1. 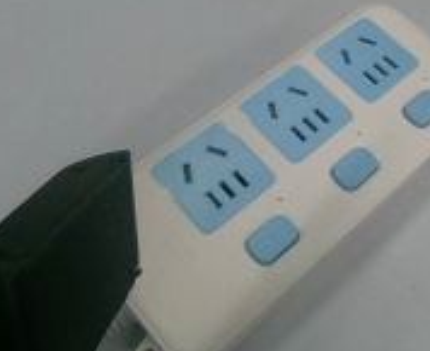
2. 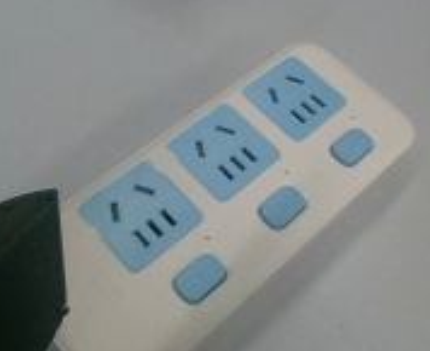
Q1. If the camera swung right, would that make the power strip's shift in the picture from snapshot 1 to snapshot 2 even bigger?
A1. yes

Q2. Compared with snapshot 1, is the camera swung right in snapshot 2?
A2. yes

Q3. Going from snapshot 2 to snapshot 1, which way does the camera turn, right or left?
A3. left

